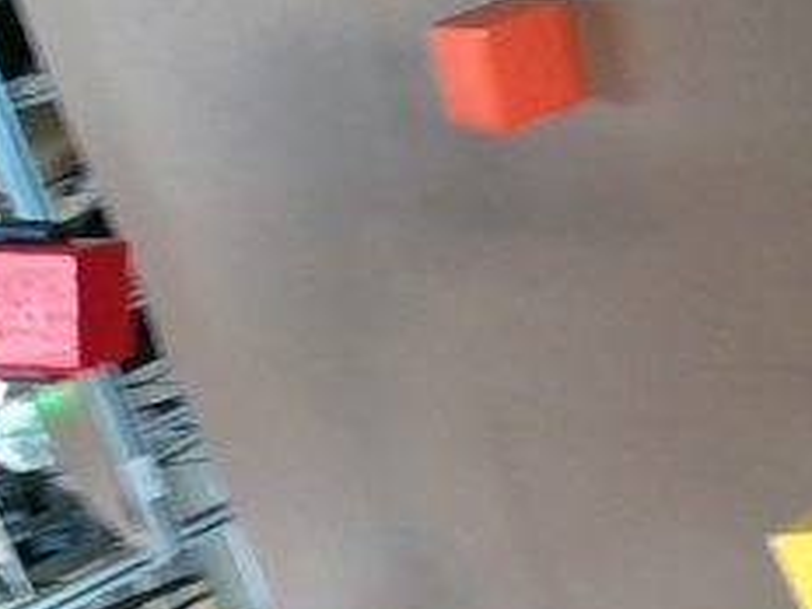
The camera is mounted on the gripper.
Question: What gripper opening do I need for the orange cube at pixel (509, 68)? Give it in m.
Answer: 0.066 metres.

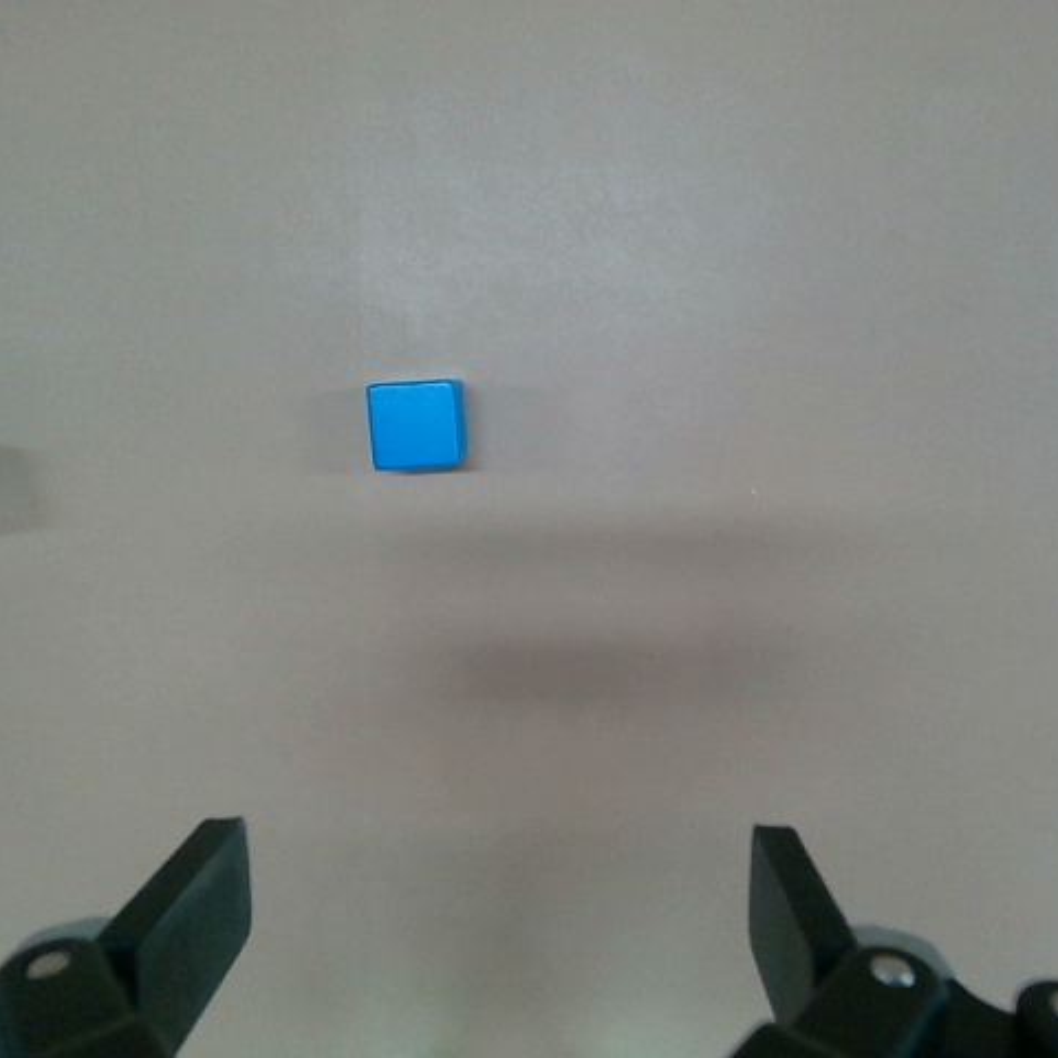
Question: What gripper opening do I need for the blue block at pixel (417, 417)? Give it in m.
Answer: 0.053 metres.

